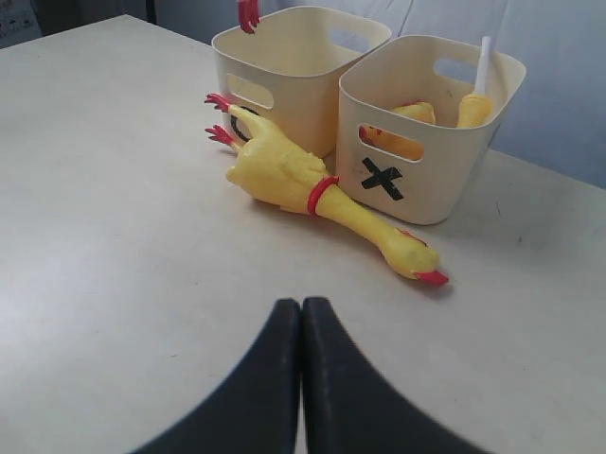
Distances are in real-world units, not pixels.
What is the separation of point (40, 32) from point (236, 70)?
5.351 ft

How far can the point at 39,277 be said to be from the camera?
48.8 cm

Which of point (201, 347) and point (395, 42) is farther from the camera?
point (395, 42)

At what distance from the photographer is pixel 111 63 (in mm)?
896

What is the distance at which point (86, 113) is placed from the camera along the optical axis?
2.465 ft

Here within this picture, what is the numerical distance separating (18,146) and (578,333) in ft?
2.417

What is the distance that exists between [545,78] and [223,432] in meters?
0.831

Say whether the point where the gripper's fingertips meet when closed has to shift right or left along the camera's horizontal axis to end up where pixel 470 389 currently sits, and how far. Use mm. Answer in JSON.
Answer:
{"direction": "right", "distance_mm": 148}

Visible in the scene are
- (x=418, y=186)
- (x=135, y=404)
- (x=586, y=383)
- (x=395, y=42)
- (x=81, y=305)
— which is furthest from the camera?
(x=395, y=42)

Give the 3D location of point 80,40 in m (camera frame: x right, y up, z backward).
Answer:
(-0.460, 0.346, -0.979)

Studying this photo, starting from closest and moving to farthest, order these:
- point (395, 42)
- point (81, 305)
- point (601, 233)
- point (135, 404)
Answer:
point (135, 404)
point (81, 305)
point (601, 233)
point (395, 42)

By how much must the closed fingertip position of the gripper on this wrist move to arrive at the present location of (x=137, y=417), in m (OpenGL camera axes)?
(-0.131, -0.138, -0.259)

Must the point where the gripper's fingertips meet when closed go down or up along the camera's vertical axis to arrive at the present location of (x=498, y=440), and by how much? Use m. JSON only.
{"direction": "down", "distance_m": 0.156}

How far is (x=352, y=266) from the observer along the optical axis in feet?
1.701

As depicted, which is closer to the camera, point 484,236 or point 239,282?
point 239,282

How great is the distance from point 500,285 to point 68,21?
2022 millimetres

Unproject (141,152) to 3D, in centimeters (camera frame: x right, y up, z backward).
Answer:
(-22.9, 7.7, -67.1)

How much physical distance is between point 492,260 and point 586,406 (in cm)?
17.3

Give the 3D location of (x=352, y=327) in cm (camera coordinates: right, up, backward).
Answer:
(5.0, -11.8, -45.4)

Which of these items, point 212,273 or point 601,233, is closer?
point 212,273

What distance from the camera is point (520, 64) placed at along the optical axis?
1.976 feet

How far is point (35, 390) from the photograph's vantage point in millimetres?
394

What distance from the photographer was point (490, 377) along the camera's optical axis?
0.421 meters

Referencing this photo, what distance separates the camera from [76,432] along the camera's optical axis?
14.49 inches

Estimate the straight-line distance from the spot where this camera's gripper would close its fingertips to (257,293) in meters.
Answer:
0.369

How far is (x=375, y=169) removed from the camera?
0.551 m

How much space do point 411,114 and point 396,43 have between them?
106mm
